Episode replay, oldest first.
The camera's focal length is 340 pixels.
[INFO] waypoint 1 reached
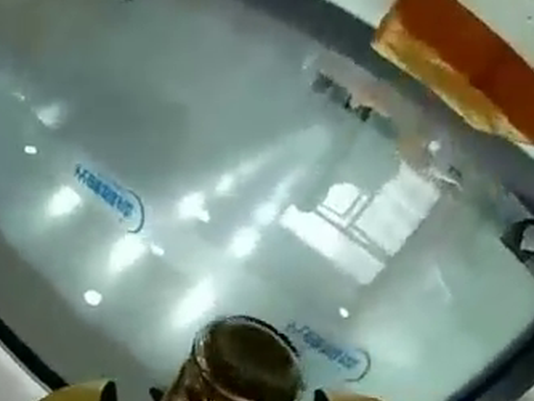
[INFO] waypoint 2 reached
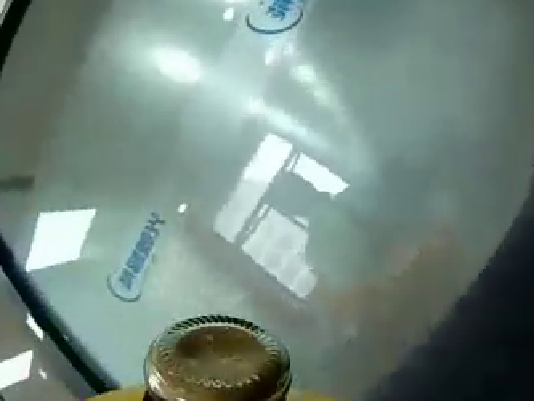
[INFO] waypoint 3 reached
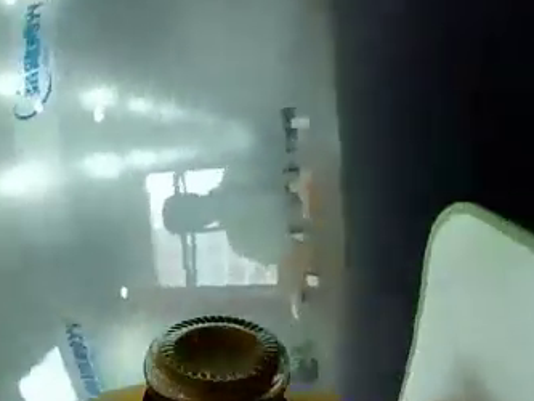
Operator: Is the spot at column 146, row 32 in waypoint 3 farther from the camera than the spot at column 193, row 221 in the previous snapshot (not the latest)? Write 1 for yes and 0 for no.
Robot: 0
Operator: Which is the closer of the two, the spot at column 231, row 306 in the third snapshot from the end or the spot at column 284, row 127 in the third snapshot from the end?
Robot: spot at column 284, row 127 in the third snapshot from the end
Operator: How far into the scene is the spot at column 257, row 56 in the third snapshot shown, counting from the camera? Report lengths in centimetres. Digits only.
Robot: 51.4
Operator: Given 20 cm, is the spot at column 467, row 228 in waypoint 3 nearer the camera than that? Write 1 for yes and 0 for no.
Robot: 1
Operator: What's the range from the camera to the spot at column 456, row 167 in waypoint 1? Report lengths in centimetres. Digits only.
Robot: 59.9
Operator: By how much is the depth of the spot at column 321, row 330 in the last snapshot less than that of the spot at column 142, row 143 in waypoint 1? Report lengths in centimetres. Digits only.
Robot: 14.9
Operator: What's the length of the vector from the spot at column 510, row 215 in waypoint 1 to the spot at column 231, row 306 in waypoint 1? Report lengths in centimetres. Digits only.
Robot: 68.0
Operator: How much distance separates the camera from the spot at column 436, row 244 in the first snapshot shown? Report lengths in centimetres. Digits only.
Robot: 64.1
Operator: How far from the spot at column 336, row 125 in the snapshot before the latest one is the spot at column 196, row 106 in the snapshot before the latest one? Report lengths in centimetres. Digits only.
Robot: 27.3
